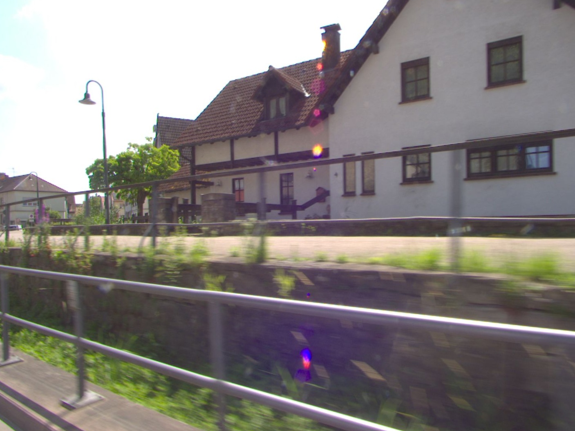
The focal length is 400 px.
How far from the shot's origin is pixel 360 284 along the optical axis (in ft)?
10.8

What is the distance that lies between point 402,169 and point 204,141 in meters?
8.83

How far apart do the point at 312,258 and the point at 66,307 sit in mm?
4320

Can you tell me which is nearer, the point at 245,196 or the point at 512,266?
the point at 512,266

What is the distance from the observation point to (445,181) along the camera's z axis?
1239 cm

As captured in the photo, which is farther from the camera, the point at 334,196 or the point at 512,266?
the point at 334,196

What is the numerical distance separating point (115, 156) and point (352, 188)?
20.0 metres

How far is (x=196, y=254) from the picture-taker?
189 inches

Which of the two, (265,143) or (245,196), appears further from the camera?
(245,196)

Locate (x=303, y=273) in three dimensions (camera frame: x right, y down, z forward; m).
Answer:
(0.14, 0.51, 3.60)

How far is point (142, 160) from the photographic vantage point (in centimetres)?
2622

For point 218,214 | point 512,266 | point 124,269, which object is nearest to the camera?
point 512,266

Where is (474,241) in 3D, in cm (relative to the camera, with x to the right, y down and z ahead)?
(296, 39, 620)

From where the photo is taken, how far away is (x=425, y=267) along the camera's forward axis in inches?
127

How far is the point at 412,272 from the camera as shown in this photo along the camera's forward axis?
3.19m

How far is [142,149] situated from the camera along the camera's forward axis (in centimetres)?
2660

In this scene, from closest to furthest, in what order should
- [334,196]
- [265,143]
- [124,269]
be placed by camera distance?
[124,269] → [334,196] → [265,143]

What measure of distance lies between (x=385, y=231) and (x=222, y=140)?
10448 millimetres

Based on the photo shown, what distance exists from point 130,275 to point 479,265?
4.29 metres

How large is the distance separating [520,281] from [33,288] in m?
8.17

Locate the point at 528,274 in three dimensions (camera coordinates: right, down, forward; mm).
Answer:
(1726, 408, 2785)

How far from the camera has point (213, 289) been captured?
4269 millimetres

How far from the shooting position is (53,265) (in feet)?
23.3
